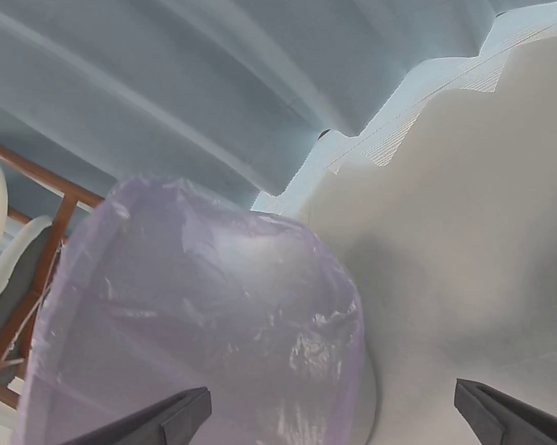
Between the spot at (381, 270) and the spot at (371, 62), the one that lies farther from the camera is the spot at (371, 62).
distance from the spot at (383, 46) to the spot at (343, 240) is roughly 32.3 cm
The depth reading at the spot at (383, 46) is 37.3 cm.
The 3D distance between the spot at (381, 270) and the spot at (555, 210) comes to 18.6 cm.
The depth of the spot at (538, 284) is 13.7 cm.
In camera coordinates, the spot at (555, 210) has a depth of 14.9 cm.
